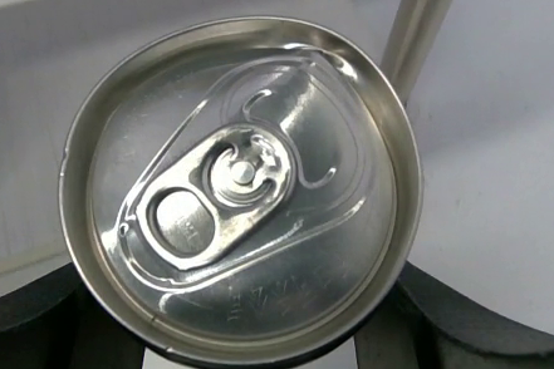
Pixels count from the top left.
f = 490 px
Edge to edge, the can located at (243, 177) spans 7 cm.
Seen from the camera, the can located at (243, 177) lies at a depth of 9 cm.
